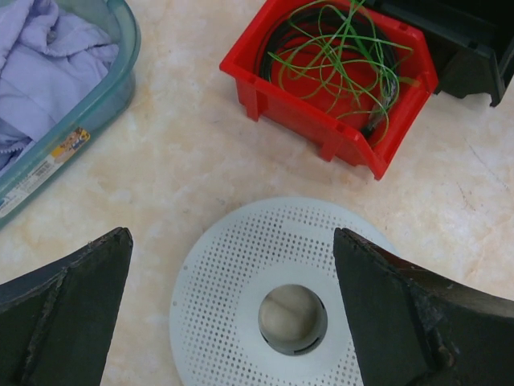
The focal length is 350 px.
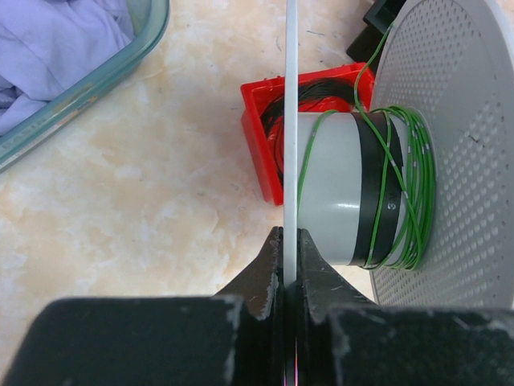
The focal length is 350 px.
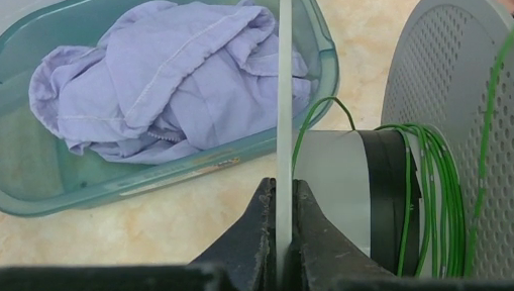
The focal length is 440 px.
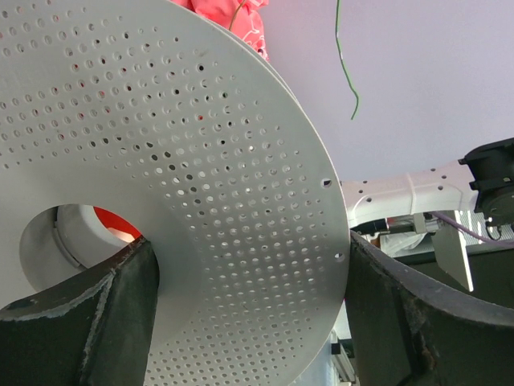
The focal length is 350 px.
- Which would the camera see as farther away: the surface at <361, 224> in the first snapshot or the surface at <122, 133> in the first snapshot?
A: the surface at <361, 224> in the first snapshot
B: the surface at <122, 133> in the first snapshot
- B
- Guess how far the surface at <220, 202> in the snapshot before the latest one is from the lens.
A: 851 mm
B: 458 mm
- B
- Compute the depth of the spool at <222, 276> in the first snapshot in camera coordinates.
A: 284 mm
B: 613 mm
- A
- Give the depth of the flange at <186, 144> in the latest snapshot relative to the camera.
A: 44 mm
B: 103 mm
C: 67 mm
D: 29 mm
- B
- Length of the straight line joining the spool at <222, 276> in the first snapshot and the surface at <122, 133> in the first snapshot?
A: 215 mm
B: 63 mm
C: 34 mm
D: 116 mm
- A
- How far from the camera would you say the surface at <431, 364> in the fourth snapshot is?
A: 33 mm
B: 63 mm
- B
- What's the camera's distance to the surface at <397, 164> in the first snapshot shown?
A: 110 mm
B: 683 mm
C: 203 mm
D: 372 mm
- D
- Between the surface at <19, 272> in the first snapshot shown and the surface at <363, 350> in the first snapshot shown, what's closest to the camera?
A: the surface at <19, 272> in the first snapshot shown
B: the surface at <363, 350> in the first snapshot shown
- B
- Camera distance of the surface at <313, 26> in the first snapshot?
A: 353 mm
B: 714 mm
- A
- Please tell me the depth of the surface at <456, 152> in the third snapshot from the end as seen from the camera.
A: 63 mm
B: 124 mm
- B
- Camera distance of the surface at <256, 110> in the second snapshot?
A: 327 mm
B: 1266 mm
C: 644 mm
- A
